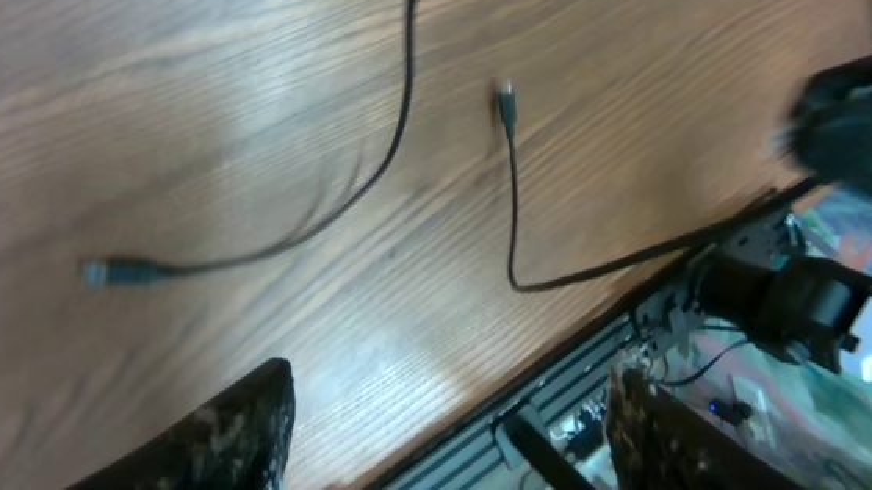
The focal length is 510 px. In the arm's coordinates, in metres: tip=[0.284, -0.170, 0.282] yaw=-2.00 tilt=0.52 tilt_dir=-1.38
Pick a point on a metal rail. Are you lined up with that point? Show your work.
Metal rail: at (584, 381)
Where the gripper would land: (281, 192)
Error right in the image ≈ 0.265 m
Error up in the image ≈ -0.192 m
Image right, in the arm's axes = (cos(yaw), sin(yaw)) = (cos(-2.00), sin(-2.00)) = (-0.416, -0.909)
Image up, in the arm's axes = (-sin(yaw), cos(yaw)) = (0.909, -0.416)
Move = error right × image right + error up × image up = 0.265 × (-0.416, -0.909) + (-0.192) × (0.909, -0.416) = (-0.285, -0.161) m
Goal = tip + move = (0.284, -0.170) + (-0.285, -0.161) = (-0.001, -0.331) m
Length of the move = √((-0.285)² + (-0.161)²) = 0.327 m
Lined up (within 0.02 m)? 0.327 ≥ 0.02, so no
